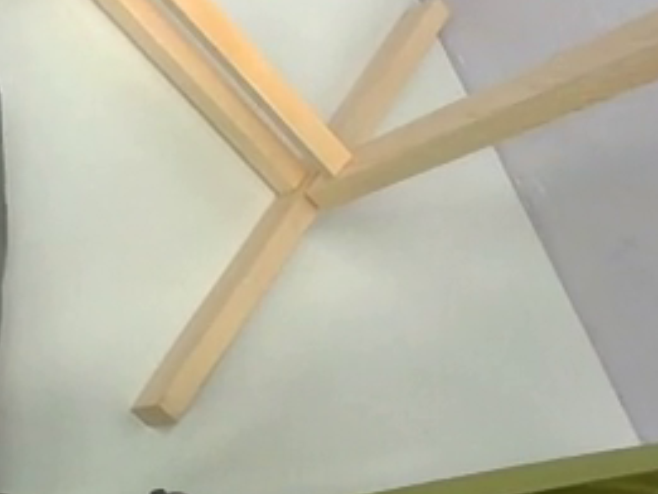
The photo places the spot at pixel column 23, row 200 at a depth of 17.4 inches.
The distance between the camera and the spot at pixel column 127, row 316 comes out to 18.2 inches.
The distance separating the spot at pixel column 656, row 39 and the spot at pixel column 490, row 56 is roughly 9.0 inches.
The spot at pixel column 127, row 316 lies at a distance from the spot at pixel column 74, row 197 of about 2.2 inches.
Looking at the spot at pixel column 144, row 465 and the spot at pixel column 490, row 56, what sits nearer the lens is the spot at pixel column 144, row 465.
Of the spot at pixel column 656, row 39 and the spot at pixel column 74, row 197, the camera is farther from the spot at pixel column 74, row 197.
The spot at pixel column 235, row 472 lies at roughly 18.9 inches from the camera.
Taking depth into account, the spot at pixel column 23, row 200 and the spot at pixel column 235, row 472 are 6.0 inches apart.
